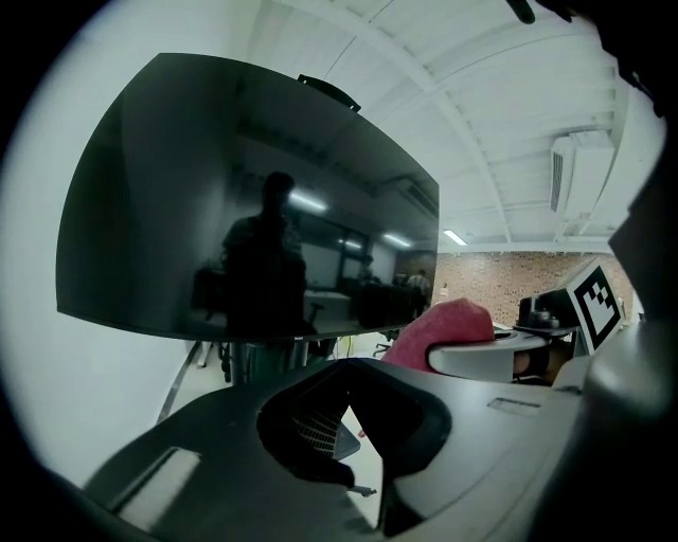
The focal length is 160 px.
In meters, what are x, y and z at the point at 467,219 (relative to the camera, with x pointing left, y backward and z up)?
(-2.843, -2.973, 1.186)

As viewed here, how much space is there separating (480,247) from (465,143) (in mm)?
3433

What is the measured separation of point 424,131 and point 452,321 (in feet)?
7.208

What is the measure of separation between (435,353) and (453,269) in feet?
17.405

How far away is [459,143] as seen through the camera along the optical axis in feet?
4.325

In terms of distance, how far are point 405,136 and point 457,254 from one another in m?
4.046

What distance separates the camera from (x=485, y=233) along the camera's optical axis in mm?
3295

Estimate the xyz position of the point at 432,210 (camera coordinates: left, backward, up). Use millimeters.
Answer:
(-427, -665, 291)

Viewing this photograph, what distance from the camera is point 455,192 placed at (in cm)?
223.5

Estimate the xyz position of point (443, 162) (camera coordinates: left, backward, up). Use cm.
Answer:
(-138.2, -170.9, 149.3)

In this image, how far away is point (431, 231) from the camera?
0.665 metres

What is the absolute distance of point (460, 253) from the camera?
415.9cm

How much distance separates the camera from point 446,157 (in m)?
1.601

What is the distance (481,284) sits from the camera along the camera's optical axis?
3494mm

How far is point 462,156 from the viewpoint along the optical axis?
1.481 m

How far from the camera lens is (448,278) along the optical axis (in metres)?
4.355
